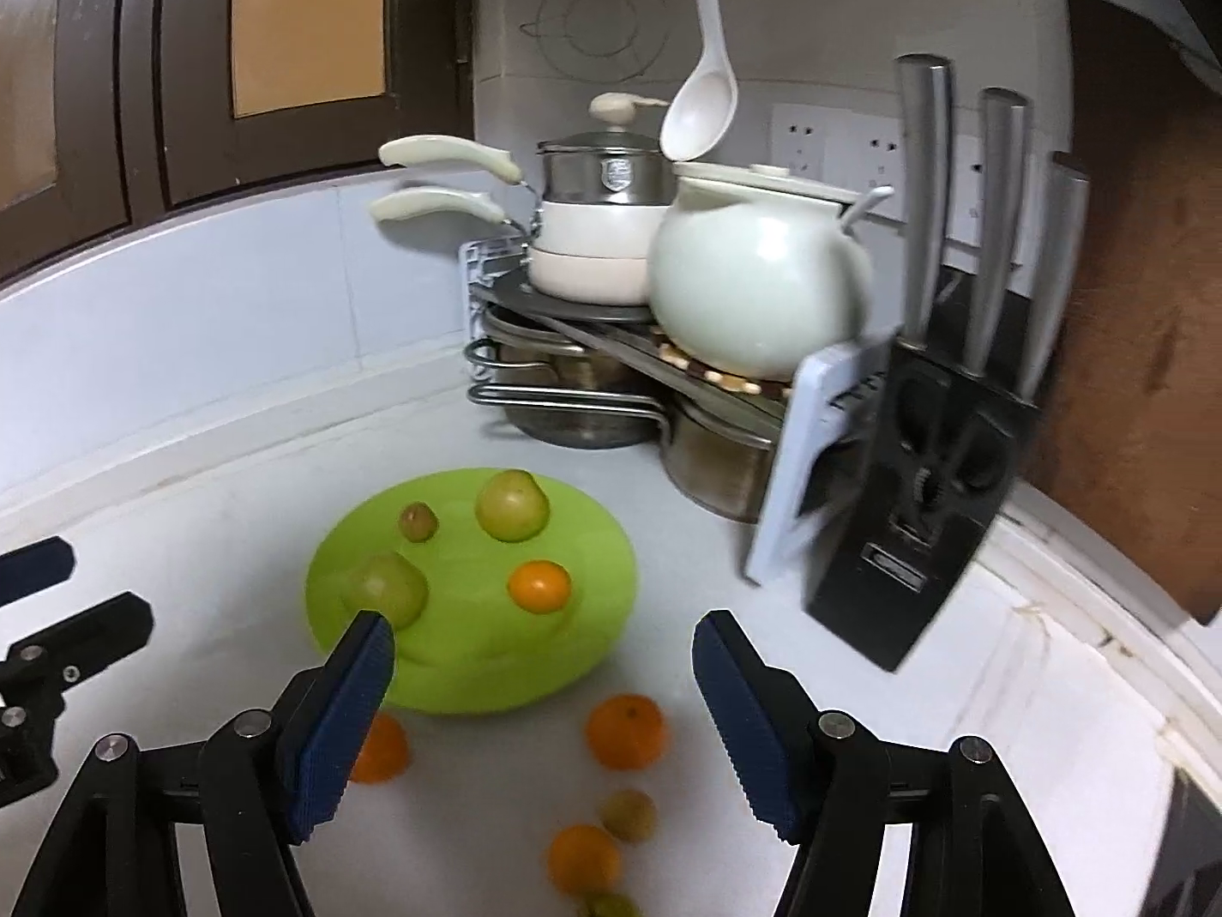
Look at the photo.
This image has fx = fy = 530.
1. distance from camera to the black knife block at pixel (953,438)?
0.190 metres
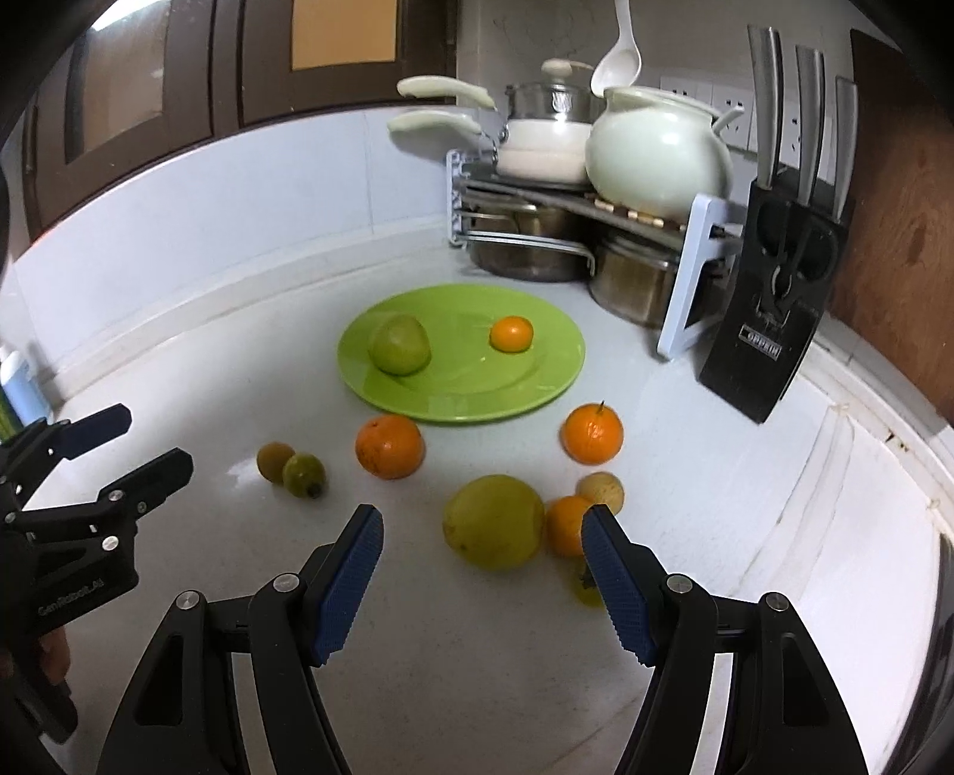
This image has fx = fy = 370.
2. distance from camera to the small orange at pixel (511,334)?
0.311 metres
